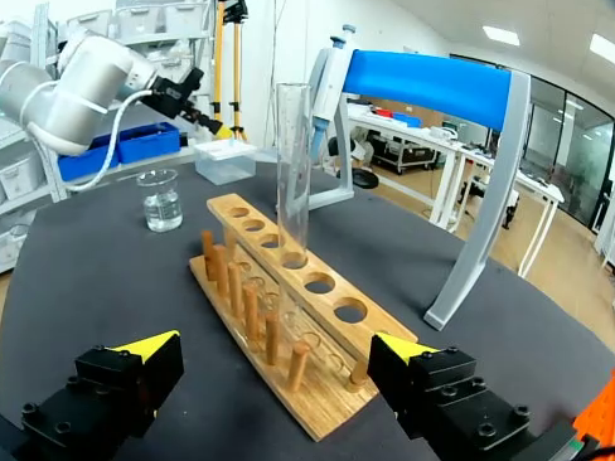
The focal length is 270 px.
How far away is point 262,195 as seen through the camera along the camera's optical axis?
495mm

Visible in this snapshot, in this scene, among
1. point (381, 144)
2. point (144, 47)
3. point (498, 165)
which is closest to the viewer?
point (498, 165)

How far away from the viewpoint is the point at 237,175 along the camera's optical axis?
0.55m

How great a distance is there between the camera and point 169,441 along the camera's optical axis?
13.0 centimetres

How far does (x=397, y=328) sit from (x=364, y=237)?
0.25 meters

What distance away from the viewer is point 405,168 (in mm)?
3416

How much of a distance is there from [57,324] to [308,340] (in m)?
0.28

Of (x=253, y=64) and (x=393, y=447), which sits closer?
(x=393, y=447)

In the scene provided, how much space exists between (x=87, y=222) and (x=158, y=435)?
42.4 centimetres

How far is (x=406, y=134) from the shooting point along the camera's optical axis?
1.73m

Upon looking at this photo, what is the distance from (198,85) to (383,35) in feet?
12.51

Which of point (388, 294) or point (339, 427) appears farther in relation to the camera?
point (388, 294)

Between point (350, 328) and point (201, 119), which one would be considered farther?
point (201, 119)

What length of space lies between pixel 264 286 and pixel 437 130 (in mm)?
1782

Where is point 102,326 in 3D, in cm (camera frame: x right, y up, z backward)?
(-21.3, -10.1, -20.4)

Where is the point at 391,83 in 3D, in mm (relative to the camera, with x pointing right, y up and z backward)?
(104, 174, -272)

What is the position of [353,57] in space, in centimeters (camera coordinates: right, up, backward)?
(6.9, 23.5, -30.4)

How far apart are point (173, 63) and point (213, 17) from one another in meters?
0.45

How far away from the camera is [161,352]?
0.08m

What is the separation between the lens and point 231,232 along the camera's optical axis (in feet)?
0.81

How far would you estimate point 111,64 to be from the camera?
8.84 inches

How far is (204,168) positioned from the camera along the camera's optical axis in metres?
0.55

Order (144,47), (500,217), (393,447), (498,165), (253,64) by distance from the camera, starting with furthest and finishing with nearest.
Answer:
(253,64), (144,47), (500,217), (498,165), (393,447)
